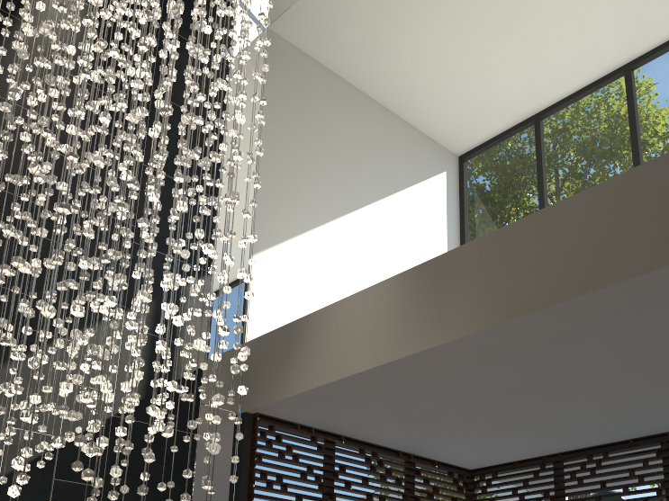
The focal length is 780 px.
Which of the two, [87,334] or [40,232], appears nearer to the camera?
[40,232]

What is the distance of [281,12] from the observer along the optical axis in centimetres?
638

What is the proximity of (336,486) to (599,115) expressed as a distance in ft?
12.5

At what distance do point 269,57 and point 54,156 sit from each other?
3.15 meters

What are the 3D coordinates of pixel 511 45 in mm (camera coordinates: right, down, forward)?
(1412, -1589, 6547)

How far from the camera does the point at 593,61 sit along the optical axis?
665 cm

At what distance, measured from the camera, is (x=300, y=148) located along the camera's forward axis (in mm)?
6289

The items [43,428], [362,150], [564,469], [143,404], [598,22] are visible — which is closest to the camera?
[43,428]

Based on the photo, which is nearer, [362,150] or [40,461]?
[40,461]

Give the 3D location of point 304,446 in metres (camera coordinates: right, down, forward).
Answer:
(-0.21, 1.35, 5.24)

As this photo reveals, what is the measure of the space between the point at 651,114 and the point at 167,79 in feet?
14.0

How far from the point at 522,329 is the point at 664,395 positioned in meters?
1.37

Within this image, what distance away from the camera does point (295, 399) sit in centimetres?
470

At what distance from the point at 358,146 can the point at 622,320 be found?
3657 millimetres

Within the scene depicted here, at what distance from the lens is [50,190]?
3.56 metres

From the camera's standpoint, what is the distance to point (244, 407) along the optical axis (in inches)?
196

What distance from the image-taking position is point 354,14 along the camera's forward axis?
636cm

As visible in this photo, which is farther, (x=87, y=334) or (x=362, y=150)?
(x=362, y=150)

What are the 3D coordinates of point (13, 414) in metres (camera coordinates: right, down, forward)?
(-1.28, 0.65, 3.08)

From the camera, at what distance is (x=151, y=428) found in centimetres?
307

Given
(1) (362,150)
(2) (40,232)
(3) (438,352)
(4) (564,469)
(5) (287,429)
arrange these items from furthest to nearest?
(1) (362,150) → (4) (564,469) → (5) (287,429) → (3) (438,352) → (2) (40,232)

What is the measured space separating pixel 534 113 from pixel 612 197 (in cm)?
400

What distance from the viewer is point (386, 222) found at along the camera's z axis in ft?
22.0
